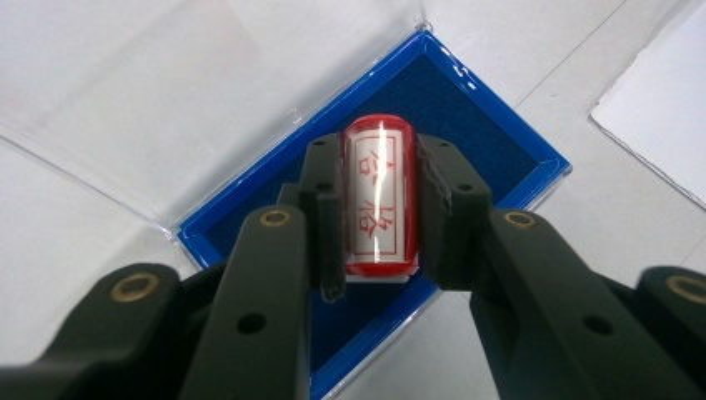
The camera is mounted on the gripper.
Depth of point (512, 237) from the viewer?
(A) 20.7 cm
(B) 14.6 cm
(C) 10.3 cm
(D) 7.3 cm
D
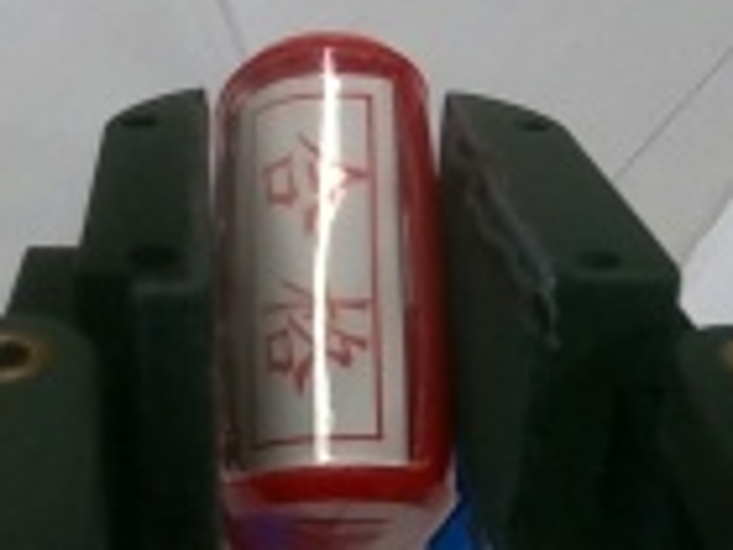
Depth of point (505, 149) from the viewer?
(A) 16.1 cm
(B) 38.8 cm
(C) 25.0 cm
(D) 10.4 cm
D
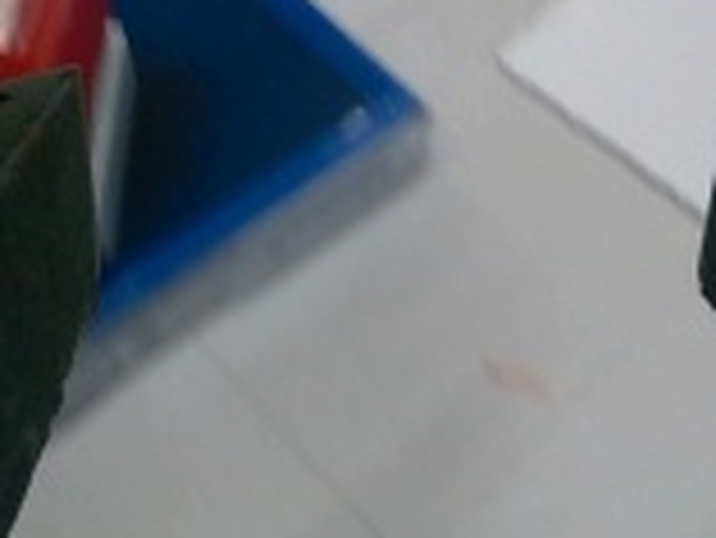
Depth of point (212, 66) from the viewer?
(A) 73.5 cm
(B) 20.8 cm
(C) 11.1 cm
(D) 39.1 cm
B
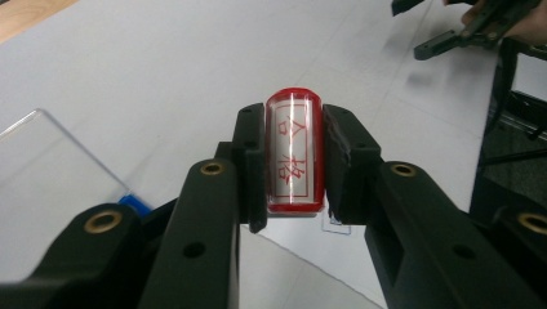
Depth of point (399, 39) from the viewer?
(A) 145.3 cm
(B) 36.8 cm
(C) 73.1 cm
B
